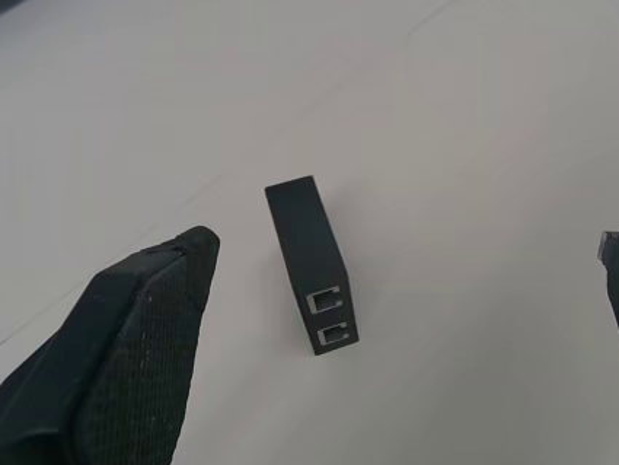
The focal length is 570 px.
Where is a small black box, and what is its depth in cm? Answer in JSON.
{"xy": [313, 263], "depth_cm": 17.9}
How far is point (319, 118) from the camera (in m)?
0.282
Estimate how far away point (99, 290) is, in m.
0.073
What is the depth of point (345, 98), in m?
0.289
